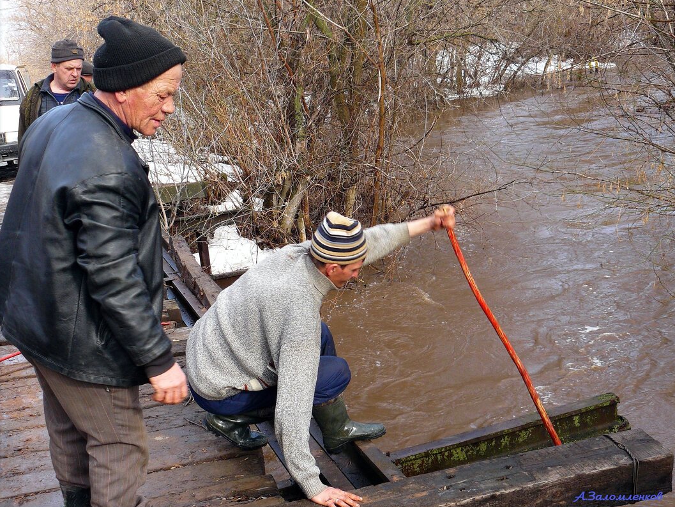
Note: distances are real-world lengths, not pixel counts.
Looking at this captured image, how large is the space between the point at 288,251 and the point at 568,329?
5.27 m

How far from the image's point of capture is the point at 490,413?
5960 millimetres

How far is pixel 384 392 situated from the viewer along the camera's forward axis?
653 centimetres

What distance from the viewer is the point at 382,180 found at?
27.7ft

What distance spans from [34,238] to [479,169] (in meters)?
10.2

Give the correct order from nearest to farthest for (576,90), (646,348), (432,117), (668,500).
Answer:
(668,500)
(646,348)
(432,117)
(576,90)

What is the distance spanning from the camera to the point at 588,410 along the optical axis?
401 centimetres

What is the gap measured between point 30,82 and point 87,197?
25.1m

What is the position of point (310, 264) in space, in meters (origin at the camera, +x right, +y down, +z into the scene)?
(-0.11, 0.04, 2.72)

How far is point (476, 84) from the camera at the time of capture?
10766mm

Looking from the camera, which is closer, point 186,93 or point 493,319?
point 493,319

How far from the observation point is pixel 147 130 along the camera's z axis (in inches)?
88.4

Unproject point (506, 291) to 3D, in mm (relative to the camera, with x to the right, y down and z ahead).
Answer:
(2130, 476, 8337)

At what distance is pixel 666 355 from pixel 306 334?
5323 millimetres

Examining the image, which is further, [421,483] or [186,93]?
[186,93]

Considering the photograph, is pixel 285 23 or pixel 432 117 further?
pixel 432 117

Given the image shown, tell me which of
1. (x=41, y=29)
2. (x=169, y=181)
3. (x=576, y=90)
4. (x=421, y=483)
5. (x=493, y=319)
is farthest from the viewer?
(x=41, y=29)

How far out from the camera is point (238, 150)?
8.11m

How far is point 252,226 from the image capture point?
346 inches

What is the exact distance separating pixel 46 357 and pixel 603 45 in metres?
7.43

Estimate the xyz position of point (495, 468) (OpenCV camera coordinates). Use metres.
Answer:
(0.67, 0.92, 2.81)

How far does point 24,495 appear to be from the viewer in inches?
114

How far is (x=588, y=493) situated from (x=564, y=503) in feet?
0.43
